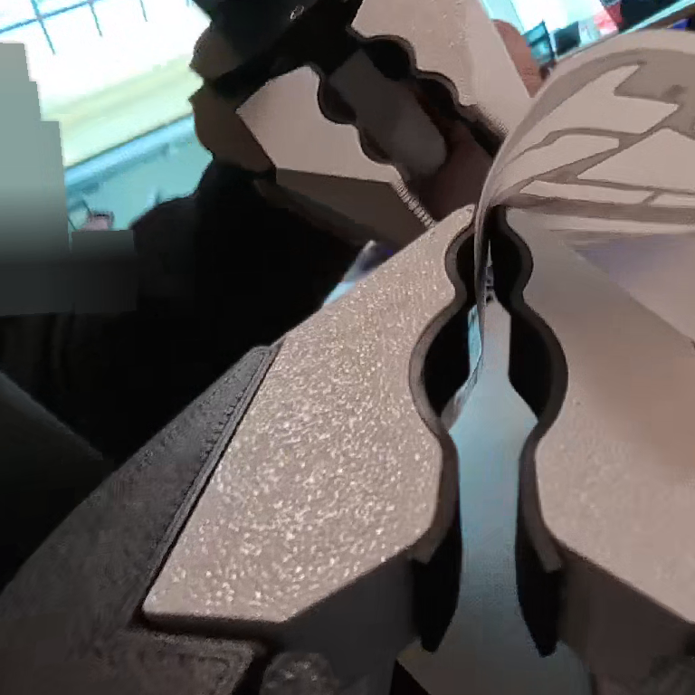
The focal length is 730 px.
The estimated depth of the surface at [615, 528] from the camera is 70 millimeters.
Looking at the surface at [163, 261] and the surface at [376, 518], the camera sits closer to the surface at [376, 518].
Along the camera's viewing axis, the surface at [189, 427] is 89 millimeters out.
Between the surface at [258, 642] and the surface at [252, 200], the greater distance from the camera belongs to the surface at [252, 200].
